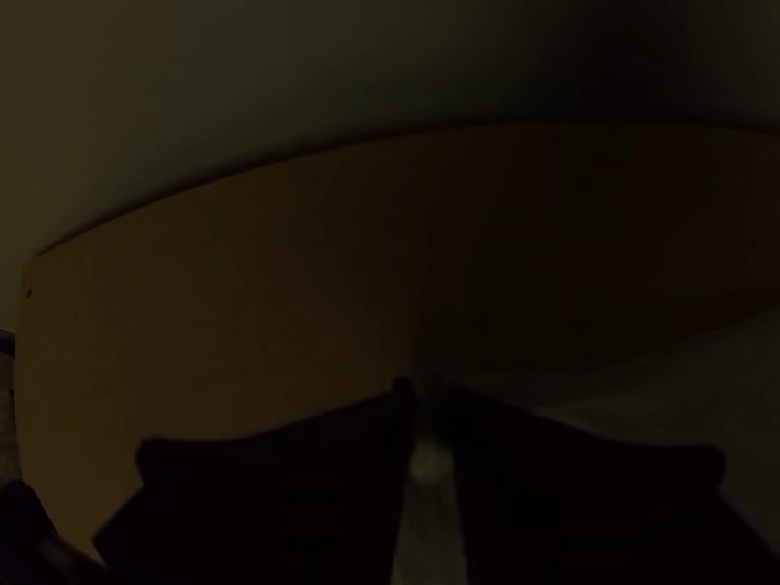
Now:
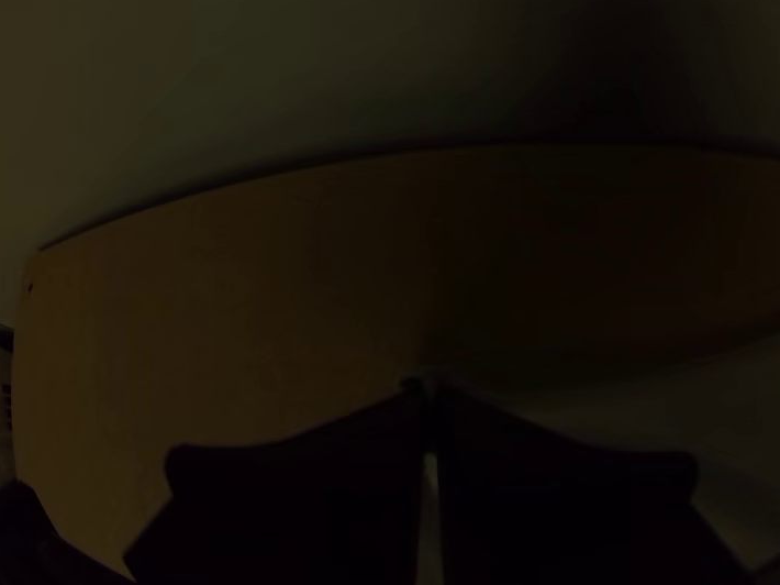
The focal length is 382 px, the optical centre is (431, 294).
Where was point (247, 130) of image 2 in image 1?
[218, 130]
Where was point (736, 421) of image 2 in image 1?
[716, 406]
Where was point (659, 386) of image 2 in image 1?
[627, 369]
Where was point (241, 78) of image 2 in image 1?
[205, 83]
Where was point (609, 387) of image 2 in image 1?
[571, 371]
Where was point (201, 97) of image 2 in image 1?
[171, 103]
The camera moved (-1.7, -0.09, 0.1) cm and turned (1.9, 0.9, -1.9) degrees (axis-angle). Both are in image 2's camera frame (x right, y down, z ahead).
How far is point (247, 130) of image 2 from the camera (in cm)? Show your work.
Match in image 1: (218, 130)
Lens distortion: too large to triangulate
Depth ≈ 14.7 cm
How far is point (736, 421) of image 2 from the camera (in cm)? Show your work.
Match in image 1: (716, 406)
Lens distortion: too large to triangulate
Depth ≈ 10.8 cm
